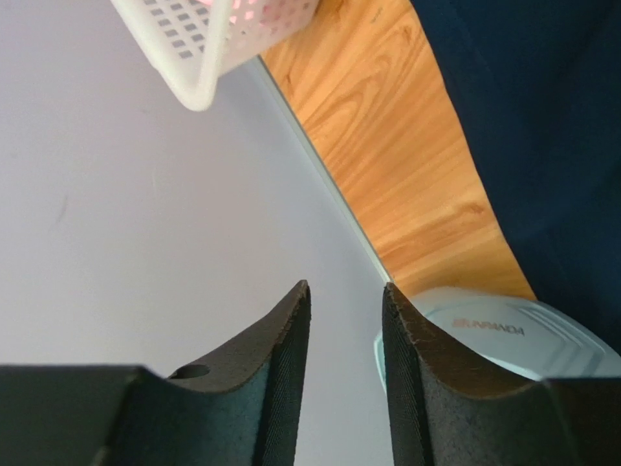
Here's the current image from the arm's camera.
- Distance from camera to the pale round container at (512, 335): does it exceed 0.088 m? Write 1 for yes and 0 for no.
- 1
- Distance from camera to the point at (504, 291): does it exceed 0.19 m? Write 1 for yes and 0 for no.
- 1
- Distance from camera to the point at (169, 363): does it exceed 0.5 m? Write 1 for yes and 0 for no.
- 0
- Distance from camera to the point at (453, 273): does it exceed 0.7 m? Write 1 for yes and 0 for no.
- 0
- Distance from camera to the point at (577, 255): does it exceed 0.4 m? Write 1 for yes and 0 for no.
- 0
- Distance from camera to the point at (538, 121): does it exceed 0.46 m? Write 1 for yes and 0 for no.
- 0
